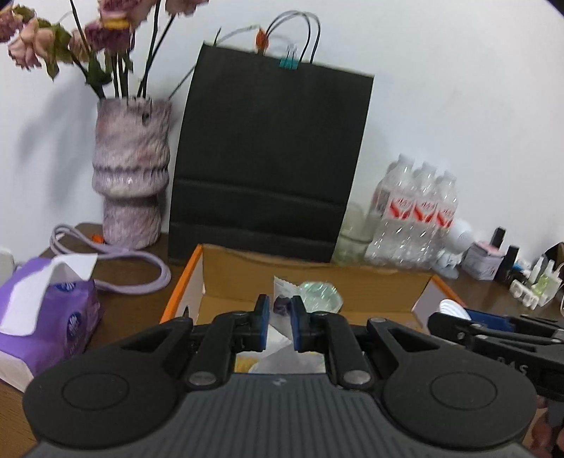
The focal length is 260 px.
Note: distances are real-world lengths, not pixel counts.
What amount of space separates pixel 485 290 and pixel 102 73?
0.852 metres

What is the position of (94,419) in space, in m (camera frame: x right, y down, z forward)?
(-0.040, 0.039, 0.035)

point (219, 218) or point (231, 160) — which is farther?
point (219, 218)

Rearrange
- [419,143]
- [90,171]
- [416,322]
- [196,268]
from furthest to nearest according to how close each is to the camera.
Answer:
1. [419,143]
2. [90,171]
3. [416,322]
4. [196,268]

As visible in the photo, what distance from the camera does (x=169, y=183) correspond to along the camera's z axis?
0.424m

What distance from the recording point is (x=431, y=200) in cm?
46.0

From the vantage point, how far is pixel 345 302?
1.103ft

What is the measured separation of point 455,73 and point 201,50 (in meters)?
0.516

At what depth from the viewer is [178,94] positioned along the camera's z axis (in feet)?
1.235

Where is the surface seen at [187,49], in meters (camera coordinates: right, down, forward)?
(-0.162, -0.326, 0.352)

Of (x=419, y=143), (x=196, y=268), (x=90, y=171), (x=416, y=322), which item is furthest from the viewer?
(x=419, y=143)

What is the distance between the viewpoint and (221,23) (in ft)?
1.110

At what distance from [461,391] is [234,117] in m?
0.353

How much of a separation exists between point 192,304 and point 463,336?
23.9cm

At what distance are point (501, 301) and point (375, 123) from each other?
49.2 centimetres

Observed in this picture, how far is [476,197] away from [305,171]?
488mm

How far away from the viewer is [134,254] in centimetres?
34.8

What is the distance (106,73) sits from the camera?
25.6 cm

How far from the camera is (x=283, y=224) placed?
0.381m

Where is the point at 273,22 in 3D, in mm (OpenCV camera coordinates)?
(-13, -370, 343)

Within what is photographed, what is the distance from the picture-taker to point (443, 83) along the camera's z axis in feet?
1.336
